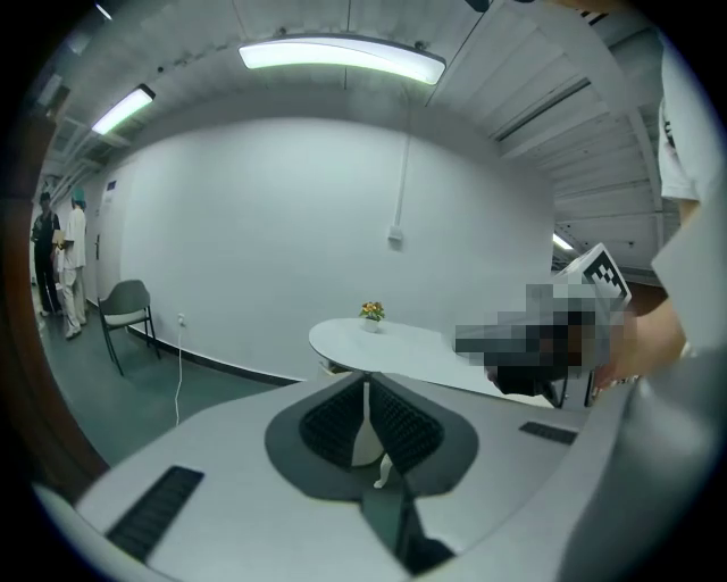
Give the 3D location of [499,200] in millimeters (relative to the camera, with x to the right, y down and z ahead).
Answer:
(1368, -914, 1367)

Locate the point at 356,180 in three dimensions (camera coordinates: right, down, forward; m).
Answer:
(-0.070, -0.850, 1.191)

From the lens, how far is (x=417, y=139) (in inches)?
47.44

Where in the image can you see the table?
[386,348]

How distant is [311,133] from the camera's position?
43.07 inches

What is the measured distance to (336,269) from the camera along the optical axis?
1236mm

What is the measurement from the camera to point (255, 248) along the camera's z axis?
3.748 ft

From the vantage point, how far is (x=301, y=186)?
1139mm

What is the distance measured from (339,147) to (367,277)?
1.095m

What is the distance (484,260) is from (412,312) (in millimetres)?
866

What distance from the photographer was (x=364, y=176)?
119.4 centimetres

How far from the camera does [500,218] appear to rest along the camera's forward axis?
1.392 meters

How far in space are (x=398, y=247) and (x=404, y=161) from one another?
0.748 metres

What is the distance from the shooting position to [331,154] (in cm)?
114.0

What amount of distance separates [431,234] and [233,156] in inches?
71.02
